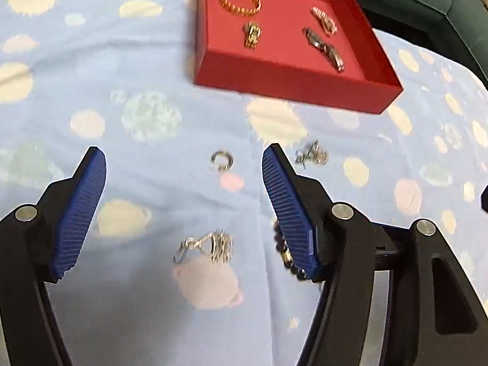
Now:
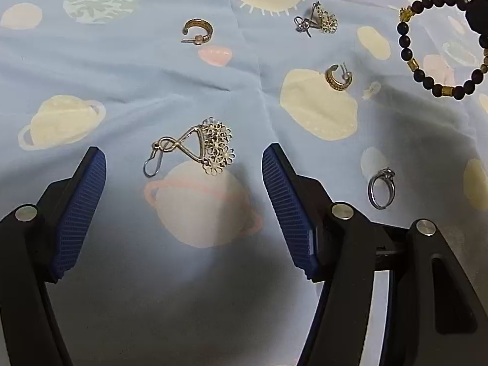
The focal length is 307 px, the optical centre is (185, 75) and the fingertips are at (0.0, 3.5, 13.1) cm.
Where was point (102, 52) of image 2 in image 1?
[151, 169]
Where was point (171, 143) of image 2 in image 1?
[193, 243]
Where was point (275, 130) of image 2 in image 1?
[263, 241]
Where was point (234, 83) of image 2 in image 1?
[241, 205]
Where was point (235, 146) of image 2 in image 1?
[235, 249]
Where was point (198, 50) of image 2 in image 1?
[220, 177]
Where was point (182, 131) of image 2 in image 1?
[201, 235]
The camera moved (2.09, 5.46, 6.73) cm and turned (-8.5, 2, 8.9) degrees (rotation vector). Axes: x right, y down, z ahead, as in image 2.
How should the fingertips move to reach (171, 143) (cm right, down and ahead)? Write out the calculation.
In image 1: (193, 243)
Lens distortion: too large to triangulate
Depth by eye: about 14.1 cm
Right of the camera = (x - centre x) * depth / focal length = (171 - 185) * 14.1 / 307 = -0.6 cm
Down from the camera = (y - centre y) * depth / focal length = (143 - 75) * 14.1 / 307 = 3.1 cm
Offset = (right, down, depth) - fingertips = (-0.6, 3.1, 14.1) - (0.0, 3.5, 13.1) = (-0.6, -0.4, 1.0) cm
Is that point where the fingertips would close? maybe
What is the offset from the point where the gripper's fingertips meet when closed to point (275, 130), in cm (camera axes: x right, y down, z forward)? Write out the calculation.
In image 1: (263, 241)
Lens distortion: too large to triangulate
Depth by eye: about 15.1 cm
Right of the camera: about 4.6 cm
Down from the camera: about 2.8 cm
Offset = (right, down, depth) - fingertips = (4.6, 2.8, 15.1) - (0.0, 3.5, 13.1) = (4.6, -0.7, 2.0) cm
Is that point where the fingertips would close? no
